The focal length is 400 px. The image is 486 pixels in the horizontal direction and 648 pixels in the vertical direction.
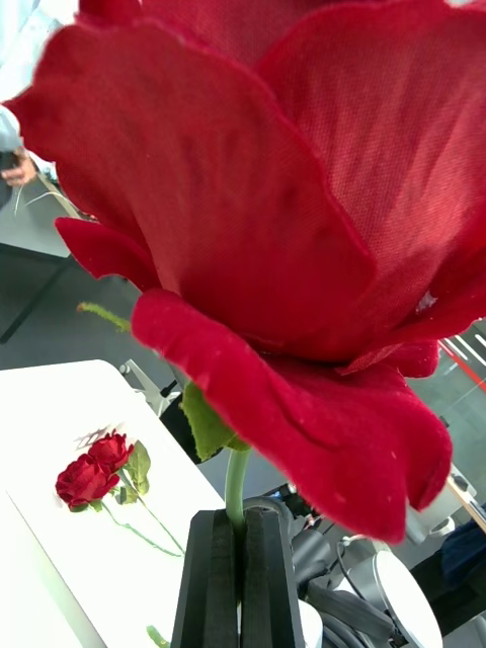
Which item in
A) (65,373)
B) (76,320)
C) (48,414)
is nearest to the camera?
(48,414)

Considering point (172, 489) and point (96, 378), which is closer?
point (172, 489)

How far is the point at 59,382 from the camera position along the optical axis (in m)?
0.831

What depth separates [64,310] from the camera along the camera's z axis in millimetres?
2593

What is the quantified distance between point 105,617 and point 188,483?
10.14 inches

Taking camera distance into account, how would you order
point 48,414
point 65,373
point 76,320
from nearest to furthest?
1. point 48,414
2. point 65,373
3. point 76,320

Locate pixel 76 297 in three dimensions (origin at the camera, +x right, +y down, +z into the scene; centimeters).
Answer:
(-118.5, -19.4, 285.6)

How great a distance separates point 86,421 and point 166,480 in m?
0.210

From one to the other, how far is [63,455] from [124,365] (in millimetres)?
1963

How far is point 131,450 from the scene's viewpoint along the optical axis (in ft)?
2.442

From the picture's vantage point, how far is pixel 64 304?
2.645 m

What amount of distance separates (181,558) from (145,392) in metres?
1.733

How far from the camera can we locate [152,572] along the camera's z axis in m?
0.643

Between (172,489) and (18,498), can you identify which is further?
(172,489)

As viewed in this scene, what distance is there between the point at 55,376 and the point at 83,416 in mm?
247

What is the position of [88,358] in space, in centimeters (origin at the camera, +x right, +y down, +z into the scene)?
(-92.5, 21.3, 240.9)

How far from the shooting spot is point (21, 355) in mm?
1983

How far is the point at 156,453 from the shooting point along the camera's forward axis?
773mm

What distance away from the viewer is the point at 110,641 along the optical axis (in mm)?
506

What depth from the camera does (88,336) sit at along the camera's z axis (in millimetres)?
2592

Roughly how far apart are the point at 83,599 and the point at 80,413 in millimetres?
251

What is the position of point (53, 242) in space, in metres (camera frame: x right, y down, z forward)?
(-1.337, -0.582, 2.815)

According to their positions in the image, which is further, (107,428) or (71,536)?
(107,428)
